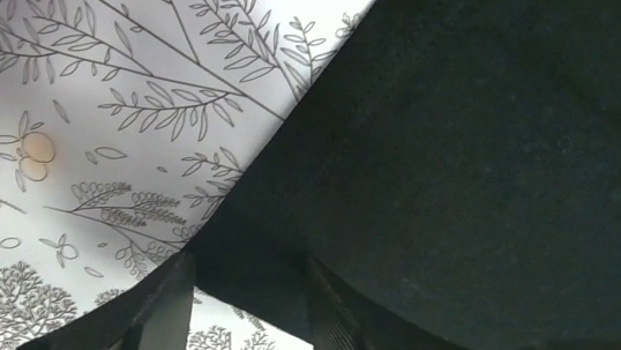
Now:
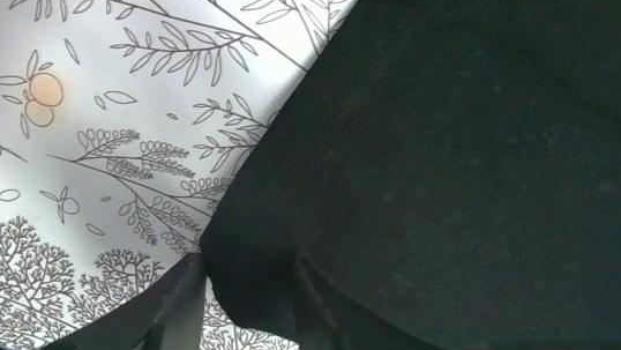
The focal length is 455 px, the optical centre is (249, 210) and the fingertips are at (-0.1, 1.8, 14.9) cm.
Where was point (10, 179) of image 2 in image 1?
[11, 229]
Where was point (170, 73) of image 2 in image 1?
[157, 129]
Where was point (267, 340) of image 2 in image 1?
out of view
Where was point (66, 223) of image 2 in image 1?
[66, 267]
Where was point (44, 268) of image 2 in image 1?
[47, 307]
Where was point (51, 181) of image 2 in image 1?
[49, 230]
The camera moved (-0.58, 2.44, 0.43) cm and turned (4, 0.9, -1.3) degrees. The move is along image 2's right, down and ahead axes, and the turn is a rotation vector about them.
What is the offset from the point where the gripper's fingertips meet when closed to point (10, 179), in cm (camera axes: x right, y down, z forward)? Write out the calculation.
Same point in image 1: (11, 229)
Lens distortion: small
Corrected for the turn = (11, 229) rotated by (-4, -0.9, 1.3) degrees = (0, 256)
Shift in y = 256 - 179 = 77 px
Pixels from centre = 256 - 210 = 46 px
Depth = (focal length · move down - pixels from centre · move ahead) / shift = (455 · 2.44 - 46 · 0.43) / 77 = (1110.2 - 19.78) / 77 = 1090.42 / 77 = 14.2 cm
Right of the camera = (x - centre x) · depth / focal length = (10 - 249) · 14.2 / 455 = -7.5 cm
Down from the camera = (y - centre y) · depth / focal length = (179 - 210) · 14.2 / 455 = -1.0 cm
Offset = (right, down, depth) - fingertips = (-7.5, -1.0, 14.2) - (-0.1, 1.8, 14.9) = (-7.4, -2.8, -0.7) cm
Between the fingers? no
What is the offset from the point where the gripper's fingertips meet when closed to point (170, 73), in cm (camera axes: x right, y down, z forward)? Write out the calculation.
Same point in image 1: (157, 129)
Lens distortion: small
Corrected for the turn = (157, 129) rotated by (-4, -0.9, 1.3) degrees = (152, 159)
Shift in y = 159 - 73 = 86 px
Pixels from centre = 159 - 210 = -51 px
Depth = (focal length · move down - pixels from centre · move ahead) / shift = (455 · 2.44 - (-51) · 0.43) / 86 = (1110.2 - (-21.93)) / 86 = 1132.13 / 86 = 13.2 cm
Right of the camera = (x - centre x) · depth / focal length = (170 - 249) · 13.2 / 455 = -2.3 cm
Down from the camera = (y - centre y) · depth / focal length = (73 - 210) · 13.2 / 455 = -4.0 cm
Offset = (right, down, depth) - fingertips = (-2.3, -4.0, 13.2) - (-0.1, 1.8, 14.9) = (-2.2, -5.8, -1.7) cm
Between the fingers? no
